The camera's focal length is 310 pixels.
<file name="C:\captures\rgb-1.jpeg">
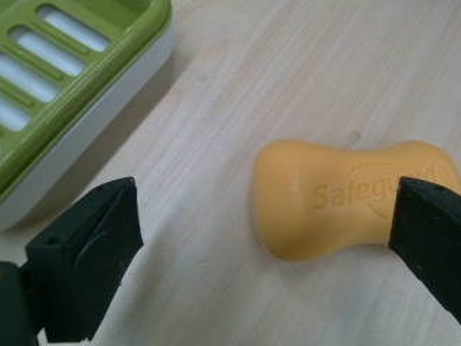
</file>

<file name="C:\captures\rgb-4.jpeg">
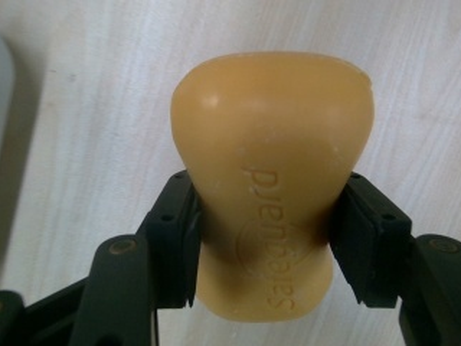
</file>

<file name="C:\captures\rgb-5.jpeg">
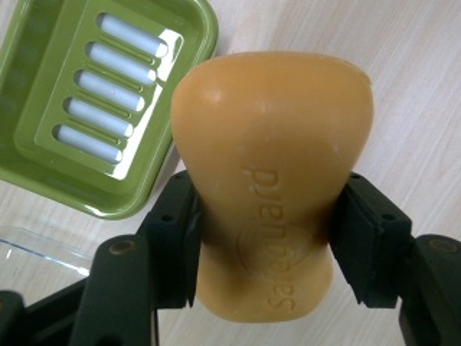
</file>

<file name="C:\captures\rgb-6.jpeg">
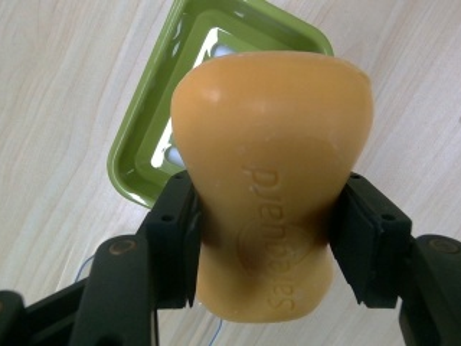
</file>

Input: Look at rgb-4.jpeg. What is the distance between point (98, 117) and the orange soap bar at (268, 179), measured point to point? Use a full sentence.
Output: Measured point to point, point (98, 117) and the orange soap bar at (268, 179) are 95 millimetres apart.
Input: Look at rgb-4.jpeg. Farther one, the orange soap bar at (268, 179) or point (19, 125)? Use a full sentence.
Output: Of the orange soap bar at (268, 179) and point (19, 125), the more distant from the viewpoint is point (19, 125).
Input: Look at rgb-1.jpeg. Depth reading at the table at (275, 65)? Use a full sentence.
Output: The table at (275, 65) has a depth from the camera of 168 millimetres.
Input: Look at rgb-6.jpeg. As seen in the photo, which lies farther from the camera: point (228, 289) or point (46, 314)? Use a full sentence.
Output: Of point (228, 289) and point (46, 314), the more distant from the viewpoint is point (228, 289).
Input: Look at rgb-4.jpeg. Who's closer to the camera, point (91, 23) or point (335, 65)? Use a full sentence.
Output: Between point (91, 23) and point (335, 65), the one closer to the camera is point (335, 65).
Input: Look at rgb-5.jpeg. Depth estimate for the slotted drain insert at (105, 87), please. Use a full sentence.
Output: The slotted drain insert at (105, 87) lies at roughly 184 millimetres from the camera.
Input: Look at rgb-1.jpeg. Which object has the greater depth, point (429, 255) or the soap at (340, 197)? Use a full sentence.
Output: Measured from the camera, the farther of point (429, 255) and the soap at (340, 197) is the soap at (340, 197).
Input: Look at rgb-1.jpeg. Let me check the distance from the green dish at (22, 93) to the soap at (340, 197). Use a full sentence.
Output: Measured point to point, the green dish at (22, 93) and the soap at (340, 197) are 141 millimetres apart.
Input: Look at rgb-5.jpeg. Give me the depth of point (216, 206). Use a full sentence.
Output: Relative to the camera, point (216, 206) sits at a depth of 84 millimetres.
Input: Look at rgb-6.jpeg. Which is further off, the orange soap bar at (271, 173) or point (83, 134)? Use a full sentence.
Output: Between the orange soap bar at (271, 173) and point (83, 134), the object deeper in the scene is point (83, 134).
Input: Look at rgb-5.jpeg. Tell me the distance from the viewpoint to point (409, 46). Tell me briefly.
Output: The distance from the camera to point (409, 46) is 202 millimetres.
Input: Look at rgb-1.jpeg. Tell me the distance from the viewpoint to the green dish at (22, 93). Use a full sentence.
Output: The distance between the lens and the green dish at (22, 93) is 136 millimetres.
